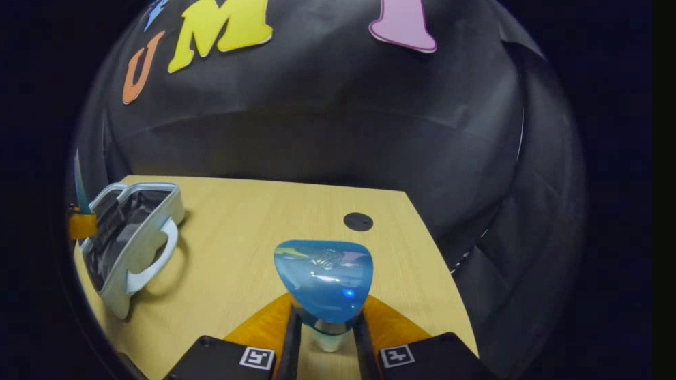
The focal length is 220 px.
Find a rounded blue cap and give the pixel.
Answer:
(325, 283)

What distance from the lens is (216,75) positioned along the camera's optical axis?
1.307 ft

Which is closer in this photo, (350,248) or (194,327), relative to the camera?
(350,248)

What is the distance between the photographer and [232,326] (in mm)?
177

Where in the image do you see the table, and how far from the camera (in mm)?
(243, 225), 355 mm

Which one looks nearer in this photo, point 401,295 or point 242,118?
point 401,295

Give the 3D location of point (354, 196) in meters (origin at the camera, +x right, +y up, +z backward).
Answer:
(0.039, -0.016, -0.498)

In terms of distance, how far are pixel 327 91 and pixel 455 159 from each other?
0.377 meters

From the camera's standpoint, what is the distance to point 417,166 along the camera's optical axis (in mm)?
515

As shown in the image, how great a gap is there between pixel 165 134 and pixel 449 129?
0.805 m

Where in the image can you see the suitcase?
(130,245)

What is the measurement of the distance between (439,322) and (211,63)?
2.472ft

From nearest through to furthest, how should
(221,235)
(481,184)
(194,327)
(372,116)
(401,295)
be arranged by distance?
(194,327)
(401,295)
(221,235)
(372,116)
(481,184)

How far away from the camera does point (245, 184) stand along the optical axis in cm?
50.0

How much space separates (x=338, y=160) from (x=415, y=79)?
0.296 metres

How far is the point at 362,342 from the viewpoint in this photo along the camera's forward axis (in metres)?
0.073

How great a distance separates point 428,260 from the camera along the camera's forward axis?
32.1 cm

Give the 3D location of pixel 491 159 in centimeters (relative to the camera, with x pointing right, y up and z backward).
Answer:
(44.9, 10.8, -49.9)

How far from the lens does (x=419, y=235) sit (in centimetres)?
38.5

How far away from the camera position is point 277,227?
14.23 inches
